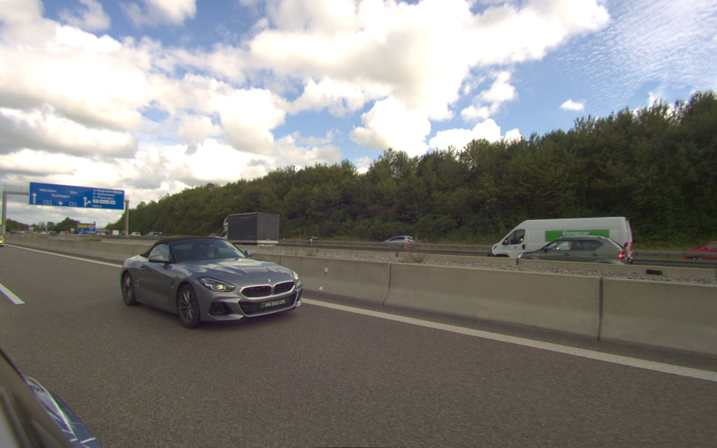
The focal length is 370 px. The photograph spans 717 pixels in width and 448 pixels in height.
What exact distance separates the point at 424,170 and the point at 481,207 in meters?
17.6

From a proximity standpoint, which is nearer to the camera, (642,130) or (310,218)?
(642,130)

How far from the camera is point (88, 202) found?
72.3 m

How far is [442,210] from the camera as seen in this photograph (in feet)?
189

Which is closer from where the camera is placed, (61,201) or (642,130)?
(642,130)

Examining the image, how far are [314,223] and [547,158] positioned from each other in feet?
147

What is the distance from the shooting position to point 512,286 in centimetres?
576

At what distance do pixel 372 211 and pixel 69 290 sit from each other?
56.7 m

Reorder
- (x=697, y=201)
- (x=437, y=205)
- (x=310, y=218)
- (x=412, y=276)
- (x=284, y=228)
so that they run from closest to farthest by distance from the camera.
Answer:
(x=412, y=276) < (x=284, y=228) < (x=697, y=201) < (x=437, y=205) < (x=310, y=218)

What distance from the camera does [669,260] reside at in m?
11.5

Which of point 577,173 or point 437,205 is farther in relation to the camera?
point 437,205

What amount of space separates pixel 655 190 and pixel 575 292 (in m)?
45.2

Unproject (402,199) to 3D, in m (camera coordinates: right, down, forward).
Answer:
(8.50, -3.95, 64.34)

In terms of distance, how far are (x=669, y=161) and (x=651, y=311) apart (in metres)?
43.6

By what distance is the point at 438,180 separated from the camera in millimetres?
67455

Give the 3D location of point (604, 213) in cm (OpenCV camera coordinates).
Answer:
(3120, -109, 4626)

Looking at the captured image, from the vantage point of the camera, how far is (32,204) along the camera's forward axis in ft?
217

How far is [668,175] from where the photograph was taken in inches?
1450

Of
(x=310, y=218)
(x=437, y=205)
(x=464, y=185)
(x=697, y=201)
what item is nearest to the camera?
(x=697, y=201)

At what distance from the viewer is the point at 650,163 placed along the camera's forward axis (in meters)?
38.1

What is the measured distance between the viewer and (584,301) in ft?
16.7

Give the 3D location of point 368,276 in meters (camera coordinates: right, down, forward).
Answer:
(0.31, 1.06, 7.63)

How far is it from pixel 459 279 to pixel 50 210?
84017mm
